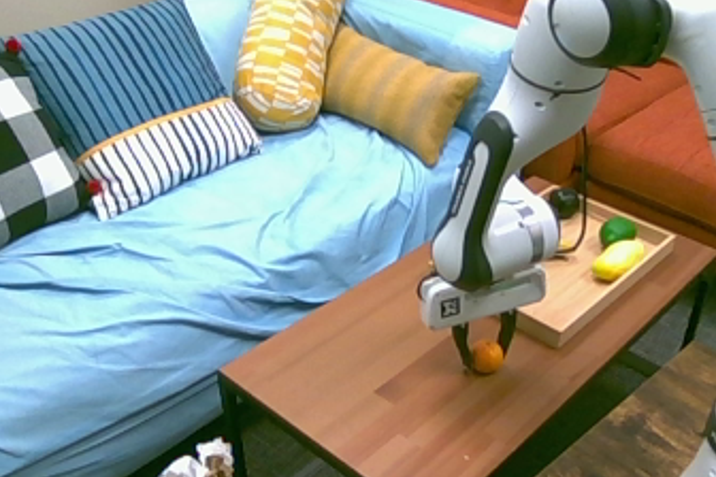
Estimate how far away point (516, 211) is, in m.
1.115
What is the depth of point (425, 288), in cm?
124.9
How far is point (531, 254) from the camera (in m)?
1.114
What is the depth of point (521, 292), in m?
1.295
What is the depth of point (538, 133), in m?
0.976
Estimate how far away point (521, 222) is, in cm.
110.6
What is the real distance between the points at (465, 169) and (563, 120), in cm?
22.1
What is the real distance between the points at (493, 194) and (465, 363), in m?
0.392
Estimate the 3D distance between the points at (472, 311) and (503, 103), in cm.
38.4
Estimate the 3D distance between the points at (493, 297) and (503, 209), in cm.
27.0
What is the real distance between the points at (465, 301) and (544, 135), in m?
0.359
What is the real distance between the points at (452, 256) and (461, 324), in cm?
22.7
